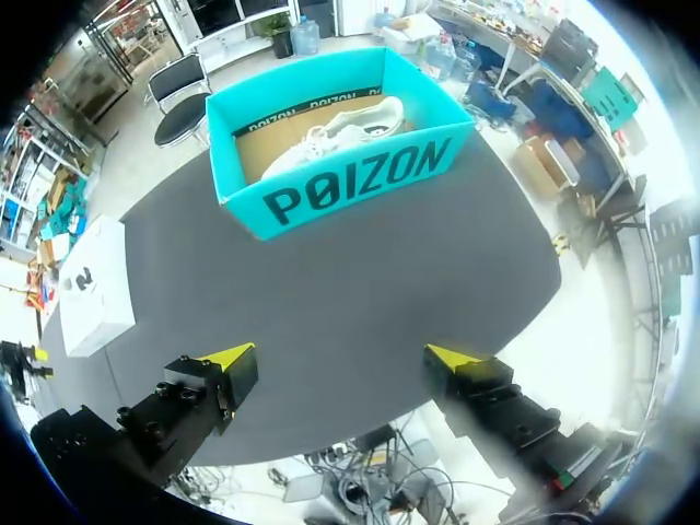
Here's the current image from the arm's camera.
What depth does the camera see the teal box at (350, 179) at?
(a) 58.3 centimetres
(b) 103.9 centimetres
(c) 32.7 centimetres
(c) 32.7 centimetres
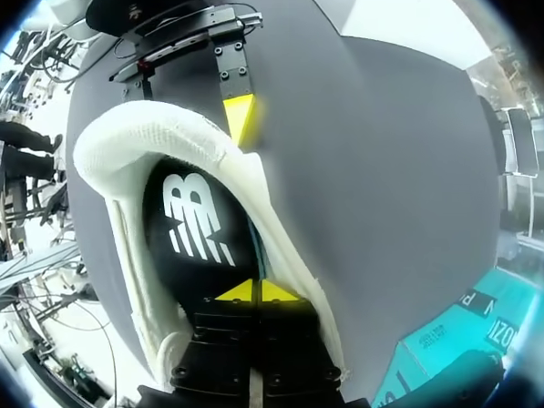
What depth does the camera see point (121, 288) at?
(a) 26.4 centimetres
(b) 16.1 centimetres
(b) 16.1 centimetres
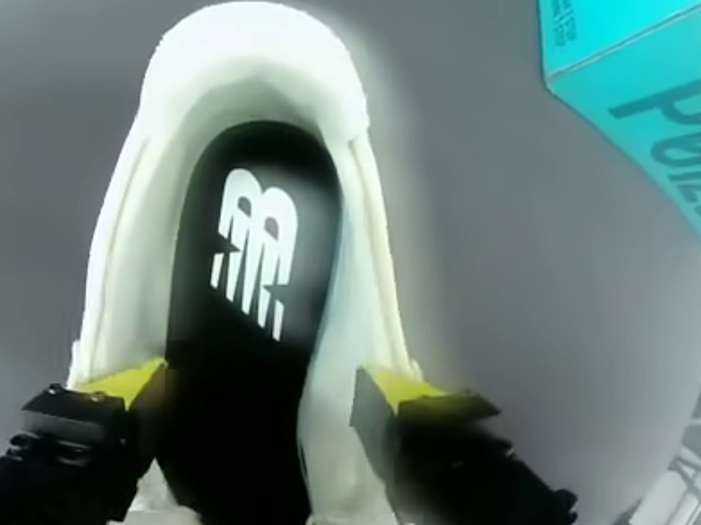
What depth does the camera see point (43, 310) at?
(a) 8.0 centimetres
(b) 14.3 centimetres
(b) 14.3 centimetres
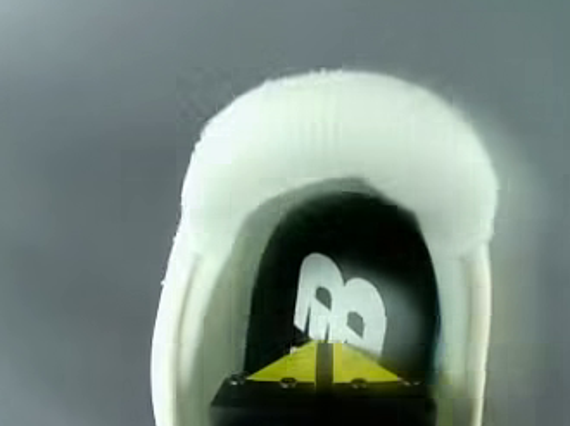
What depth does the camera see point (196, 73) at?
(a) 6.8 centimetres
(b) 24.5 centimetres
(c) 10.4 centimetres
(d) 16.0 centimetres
(d) 16.0 centimetres
